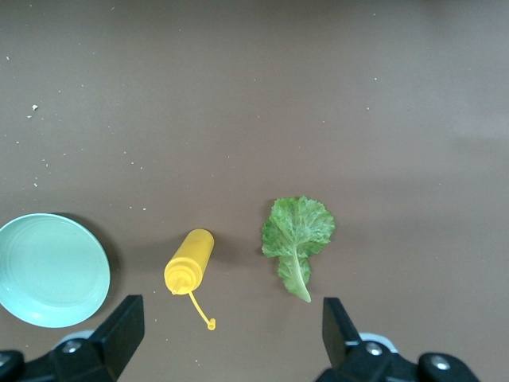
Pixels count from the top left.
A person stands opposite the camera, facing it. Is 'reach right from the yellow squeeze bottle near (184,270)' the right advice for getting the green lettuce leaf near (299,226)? no
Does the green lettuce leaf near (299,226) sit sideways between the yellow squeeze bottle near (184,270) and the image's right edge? yes
